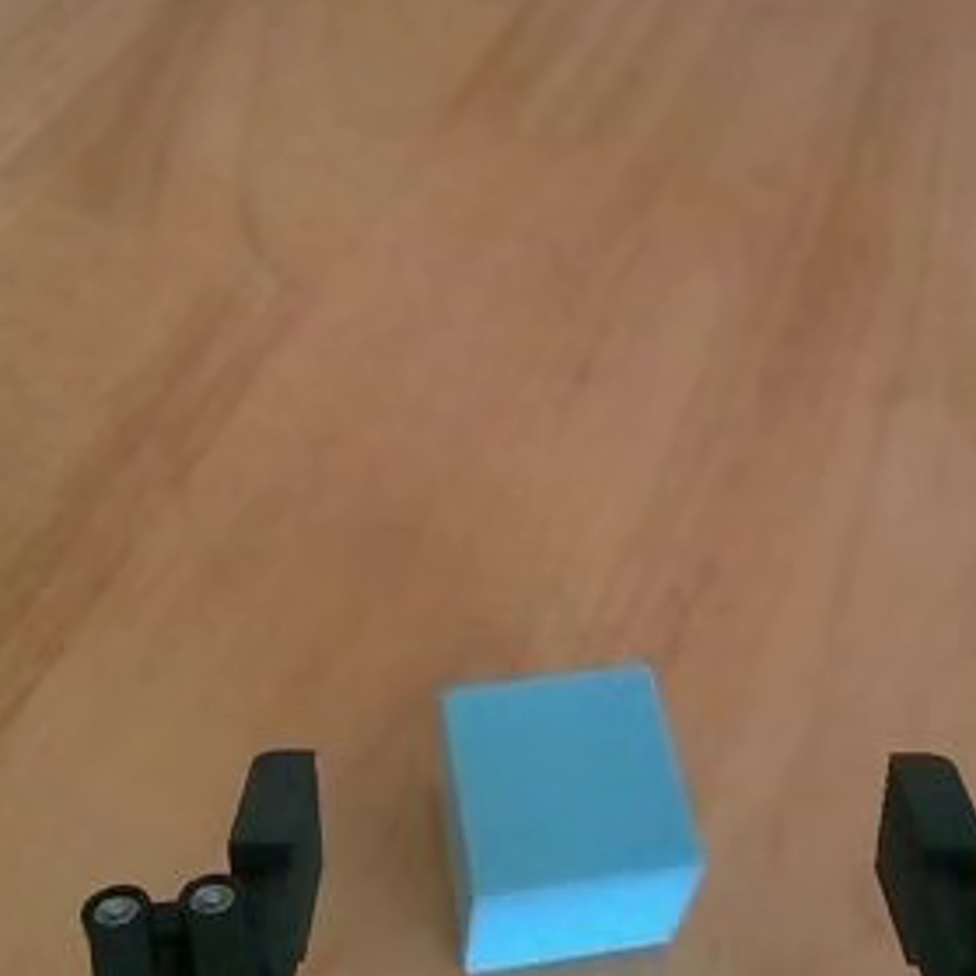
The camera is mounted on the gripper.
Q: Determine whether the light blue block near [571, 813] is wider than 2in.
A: No
